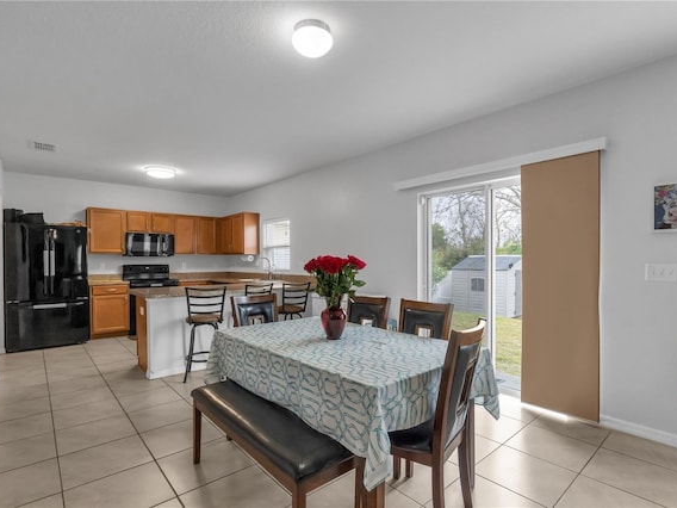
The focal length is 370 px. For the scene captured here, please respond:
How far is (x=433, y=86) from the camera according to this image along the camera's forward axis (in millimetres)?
2803

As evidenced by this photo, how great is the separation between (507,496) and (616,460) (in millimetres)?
872

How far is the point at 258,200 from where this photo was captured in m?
6.75

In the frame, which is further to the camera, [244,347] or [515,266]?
[515,266]

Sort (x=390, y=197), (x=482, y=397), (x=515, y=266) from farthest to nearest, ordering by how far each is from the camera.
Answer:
(x=390, y=197) → (x=515, y=266) → (x=482, y=397)

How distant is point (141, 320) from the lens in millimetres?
4127

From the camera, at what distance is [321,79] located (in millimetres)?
2702

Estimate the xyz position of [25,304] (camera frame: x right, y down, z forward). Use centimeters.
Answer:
(-417, 67, 503)

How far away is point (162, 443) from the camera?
253 centimetres

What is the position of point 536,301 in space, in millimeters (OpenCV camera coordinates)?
(1647, 389, 2996)

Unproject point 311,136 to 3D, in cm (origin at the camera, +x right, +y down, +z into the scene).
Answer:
(-28, -127, 398)

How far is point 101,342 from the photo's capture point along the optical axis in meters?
5.55

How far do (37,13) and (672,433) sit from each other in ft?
15.0

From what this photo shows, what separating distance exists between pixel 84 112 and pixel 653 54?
4433 mm

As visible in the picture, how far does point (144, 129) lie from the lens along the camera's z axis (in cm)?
376

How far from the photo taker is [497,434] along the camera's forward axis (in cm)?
259

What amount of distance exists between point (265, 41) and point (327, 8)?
482 millimetres

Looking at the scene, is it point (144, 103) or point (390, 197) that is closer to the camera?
point (144, 103)

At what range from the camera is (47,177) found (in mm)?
5846

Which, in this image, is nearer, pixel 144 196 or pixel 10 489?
pixel 10 489

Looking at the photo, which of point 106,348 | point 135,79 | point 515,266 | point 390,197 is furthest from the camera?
point 106,348

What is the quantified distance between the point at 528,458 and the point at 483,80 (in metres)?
2.61

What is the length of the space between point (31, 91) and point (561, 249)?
431cm
